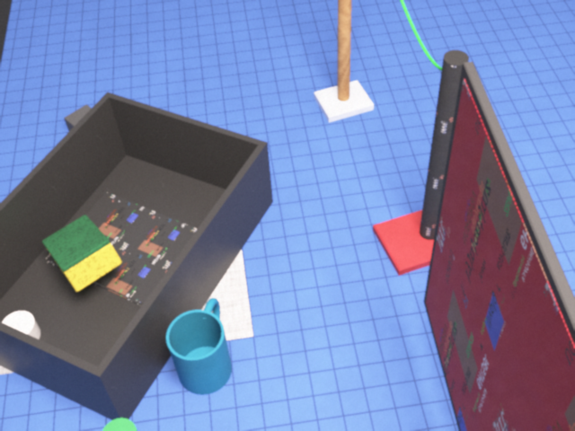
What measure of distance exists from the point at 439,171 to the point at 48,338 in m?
0.531

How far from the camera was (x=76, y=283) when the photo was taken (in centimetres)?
92.3

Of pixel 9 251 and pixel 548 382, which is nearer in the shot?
pixel 548 382

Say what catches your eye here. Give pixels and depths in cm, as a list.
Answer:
- sponge (82,252): 92.3 cm
- mug (198,342): 91.2 cm

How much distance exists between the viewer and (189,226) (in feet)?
3.410

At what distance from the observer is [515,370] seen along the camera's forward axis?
0.534 m

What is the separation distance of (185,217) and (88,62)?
423mm

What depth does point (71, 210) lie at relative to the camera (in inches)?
41.97

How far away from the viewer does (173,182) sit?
3.635 feet

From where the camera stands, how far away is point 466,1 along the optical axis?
1375mm

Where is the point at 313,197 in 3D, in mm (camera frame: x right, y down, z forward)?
(37, -27, 1080)

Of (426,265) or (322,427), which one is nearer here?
(322,427)

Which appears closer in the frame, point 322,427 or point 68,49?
point 322,427

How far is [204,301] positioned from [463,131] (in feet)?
1.562

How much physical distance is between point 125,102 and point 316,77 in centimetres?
35.1

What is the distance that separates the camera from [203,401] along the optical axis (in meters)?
0.879

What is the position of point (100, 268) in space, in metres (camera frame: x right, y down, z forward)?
(-0.235, 0.067, 0.933)

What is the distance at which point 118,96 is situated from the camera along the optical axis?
41.79 inches
